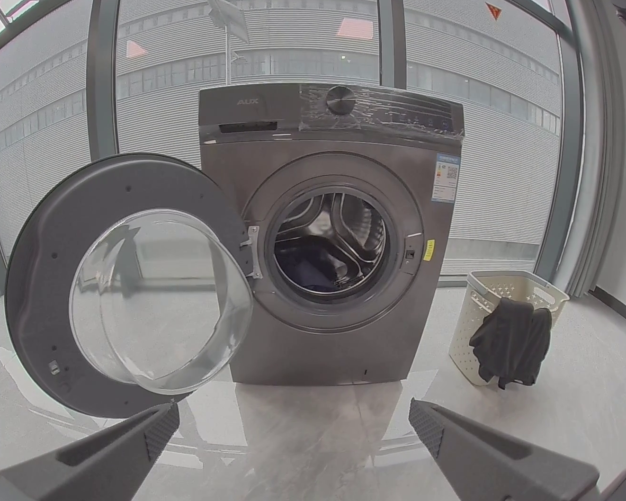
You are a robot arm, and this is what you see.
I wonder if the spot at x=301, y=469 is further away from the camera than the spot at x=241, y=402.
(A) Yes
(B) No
B
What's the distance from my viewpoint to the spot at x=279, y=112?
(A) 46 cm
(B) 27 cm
A
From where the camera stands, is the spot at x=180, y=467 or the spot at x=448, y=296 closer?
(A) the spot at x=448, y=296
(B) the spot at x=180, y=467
B
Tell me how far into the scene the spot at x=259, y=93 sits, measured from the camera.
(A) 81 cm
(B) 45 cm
B
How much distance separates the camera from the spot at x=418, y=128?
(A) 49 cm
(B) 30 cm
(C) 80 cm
A
